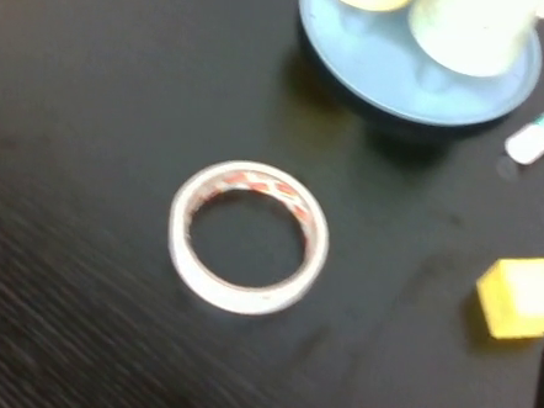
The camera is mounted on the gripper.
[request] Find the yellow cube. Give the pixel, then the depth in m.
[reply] 524,297, 0.449 metres
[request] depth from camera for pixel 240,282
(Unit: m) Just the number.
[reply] 0.451
